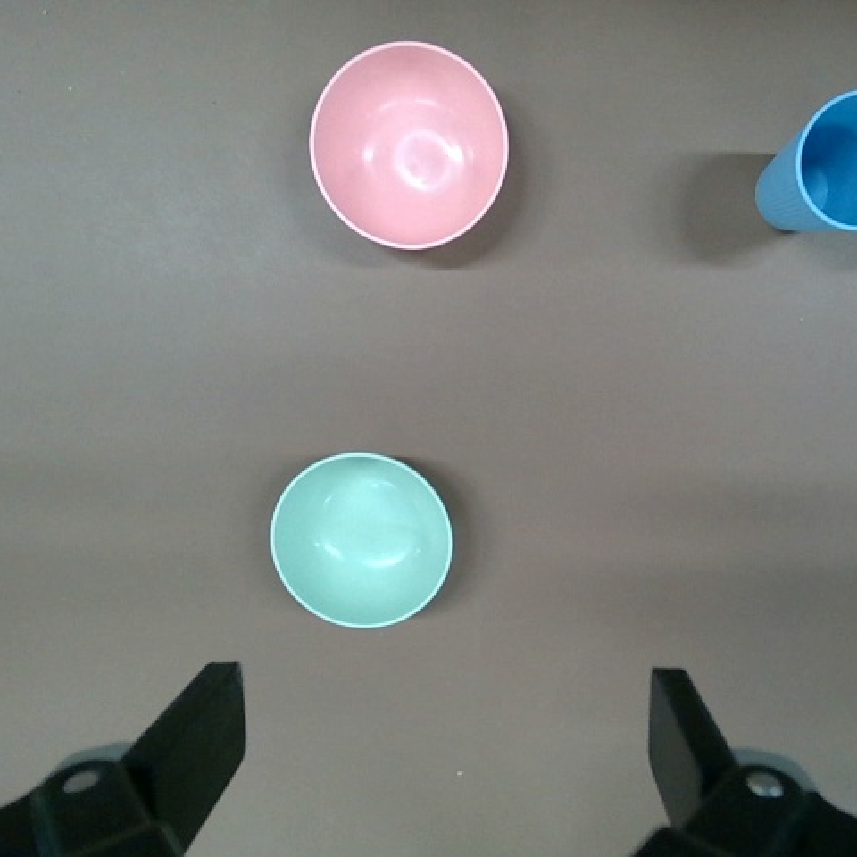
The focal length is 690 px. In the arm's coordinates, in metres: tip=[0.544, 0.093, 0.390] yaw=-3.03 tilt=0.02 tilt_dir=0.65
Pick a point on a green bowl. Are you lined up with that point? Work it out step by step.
Green bowl: pixel (361, 527)
Where the gripper would land: (487, 444)
Offset right in the picture ≈ -0.103 m
Offset up in the picture ≈ -0.066 m
Picture right, in the arm's axes = (cos(yaw), sin(yaw)) = (cos(-3.03), sin(-3.03)) = (-0.994, -0.111)
Picture up, in the arm's axes = (-sin(yaw), cos(yaw)) = (0.111, -0.994)
Move = offset right × picture right + offset up × picture up = -0.103 × (-0.994, -0.111) + (-0.066) × (0.111, -0.994) = (0.095, 0.077) m
Goal = tip + move = (0.544, 0.093) + (0.095, 0.077) = (0.639, 0.170) m
Length of the move = √(0.095² + 0.077²) = 0.122 m
Lined up (within 0.02 m)? 0.122 ≥ 0.02, so no
